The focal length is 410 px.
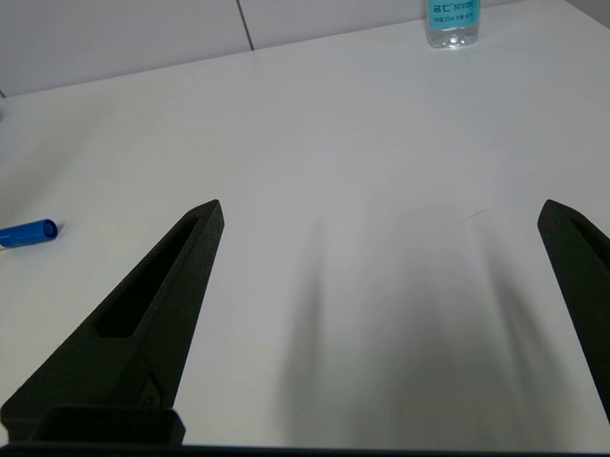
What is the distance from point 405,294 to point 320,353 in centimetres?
5.8

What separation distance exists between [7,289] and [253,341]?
0.19 meters

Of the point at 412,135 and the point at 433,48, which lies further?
the point at 433,48

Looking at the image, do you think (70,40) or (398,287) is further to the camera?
(70,40)

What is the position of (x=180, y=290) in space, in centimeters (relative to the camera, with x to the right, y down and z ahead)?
(-2.9, 1.4, 9.8)

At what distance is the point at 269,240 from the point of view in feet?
0.92

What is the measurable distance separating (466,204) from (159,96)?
40.3 cm

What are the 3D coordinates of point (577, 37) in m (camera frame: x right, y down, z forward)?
(0.292, -0.206, 0.415)

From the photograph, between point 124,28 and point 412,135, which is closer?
point 412,135

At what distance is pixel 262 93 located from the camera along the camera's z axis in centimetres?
46.4

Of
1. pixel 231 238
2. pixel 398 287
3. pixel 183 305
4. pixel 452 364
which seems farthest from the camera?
pixel 231 238

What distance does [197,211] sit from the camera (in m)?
0.12

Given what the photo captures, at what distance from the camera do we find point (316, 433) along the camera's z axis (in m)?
0.18

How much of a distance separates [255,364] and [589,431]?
15.2 centimetres

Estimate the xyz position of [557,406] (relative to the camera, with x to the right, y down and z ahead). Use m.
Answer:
(0.108, 0.076, 0.165)

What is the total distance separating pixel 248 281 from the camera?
0.841 feet

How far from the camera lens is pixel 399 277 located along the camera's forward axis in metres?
0.23

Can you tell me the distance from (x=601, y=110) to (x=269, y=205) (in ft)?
0.92

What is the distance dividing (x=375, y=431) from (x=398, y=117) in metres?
0.28

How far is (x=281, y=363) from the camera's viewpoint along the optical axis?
20.9 cm

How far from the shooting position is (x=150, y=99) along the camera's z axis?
0.51 meters

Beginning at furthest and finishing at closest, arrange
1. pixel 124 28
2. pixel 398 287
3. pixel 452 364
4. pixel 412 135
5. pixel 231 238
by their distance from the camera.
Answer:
1. pixel 124 28
2. pixel 412 135
3. pixel 231 238
4. pixel 398 287
5. pixel 452 364

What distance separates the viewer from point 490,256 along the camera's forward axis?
231 millimetres
